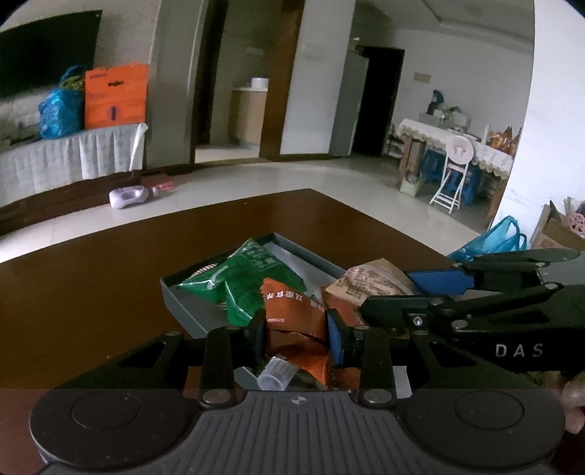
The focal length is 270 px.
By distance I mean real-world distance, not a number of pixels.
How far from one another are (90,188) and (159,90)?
1.036 m

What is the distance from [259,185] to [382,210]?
1141 millimetres

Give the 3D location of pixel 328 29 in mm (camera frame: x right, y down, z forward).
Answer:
(411, -2901, 2809)

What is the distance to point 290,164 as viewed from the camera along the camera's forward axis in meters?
3.330

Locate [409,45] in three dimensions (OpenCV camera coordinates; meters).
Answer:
(2.241, -4.006, 4.056)

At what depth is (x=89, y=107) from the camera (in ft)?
3.961

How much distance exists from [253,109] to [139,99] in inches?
93.19

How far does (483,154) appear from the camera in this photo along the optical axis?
2238 mm

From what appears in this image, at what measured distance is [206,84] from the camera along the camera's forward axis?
3423mm

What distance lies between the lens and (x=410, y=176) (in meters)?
3.007

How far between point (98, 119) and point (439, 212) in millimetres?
3237

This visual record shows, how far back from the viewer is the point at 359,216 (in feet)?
2.130

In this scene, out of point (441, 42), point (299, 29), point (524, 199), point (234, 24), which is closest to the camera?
point (524, 199)

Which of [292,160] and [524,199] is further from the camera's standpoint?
[292,160]

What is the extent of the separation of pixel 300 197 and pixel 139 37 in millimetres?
2173

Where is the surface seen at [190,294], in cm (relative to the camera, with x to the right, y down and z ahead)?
(-11.6, 5.3, 27.7)

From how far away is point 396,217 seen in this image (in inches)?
91.87

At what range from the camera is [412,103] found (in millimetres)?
4577

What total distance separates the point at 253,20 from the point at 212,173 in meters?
2.977

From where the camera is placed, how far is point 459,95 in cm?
385.3

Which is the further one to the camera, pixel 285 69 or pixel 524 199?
pixel 285 69

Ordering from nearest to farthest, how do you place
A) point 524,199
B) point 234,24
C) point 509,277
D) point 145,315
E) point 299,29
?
1. point 509,277
2. point 145,315
3. point 524,199
4. point 299,29
5. point 234,24

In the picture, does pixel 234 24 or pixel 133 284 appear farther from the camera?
pixel 234 24
